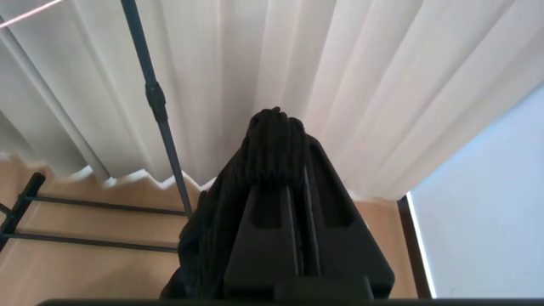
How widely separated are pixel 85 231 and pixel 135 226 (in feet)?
0.651

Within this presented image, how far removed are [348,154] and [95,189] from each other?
1.144 meters

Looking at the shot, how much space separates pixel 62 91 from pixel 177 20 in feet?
1.575

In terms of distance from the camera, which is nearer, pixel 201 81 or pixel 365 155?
pixel 201 81

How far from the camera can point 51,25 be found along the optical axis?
0.709 meters

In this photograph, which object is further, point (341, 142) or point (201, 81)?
point (341, 142)

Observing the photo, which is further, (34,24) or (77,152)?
(77,152)

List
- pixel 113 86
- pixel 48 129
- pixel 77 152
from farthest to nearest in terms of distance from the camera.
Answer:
pixel 77 152 → pixel 48 129 → pixel 113 86

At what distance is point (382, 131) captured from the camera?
0.984m

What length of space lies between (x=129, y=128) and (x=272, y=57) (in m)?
0.623

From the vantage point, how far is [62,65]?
2.617ft

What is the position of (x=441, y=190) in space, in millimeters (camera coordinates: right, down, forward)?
(687, 155, 1118)

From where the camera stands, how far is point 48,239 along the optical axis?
43.69 inches

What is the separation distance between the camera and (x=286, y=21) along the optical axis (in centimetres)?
68.5

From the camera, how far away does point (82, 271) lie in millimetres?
1063

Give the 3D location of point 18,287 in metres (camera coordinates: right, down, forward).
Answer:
(-0.931, 0.496, 1.004)

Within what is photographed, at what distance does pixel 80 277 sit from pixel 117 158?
482mm

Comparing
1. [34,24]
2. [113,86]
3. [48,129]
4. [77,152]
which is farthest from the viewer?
[77,152]

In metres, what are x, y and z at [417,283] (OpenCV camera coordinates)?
(0.623, 0.560, 1.176)

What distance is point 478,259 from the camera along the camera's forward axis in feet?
2.978

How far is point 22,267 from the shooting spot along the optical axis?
104.4cm

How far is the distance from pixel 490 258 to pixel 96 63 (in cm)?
134.5

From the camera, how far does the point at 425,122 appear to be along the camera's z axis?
0.933 meters
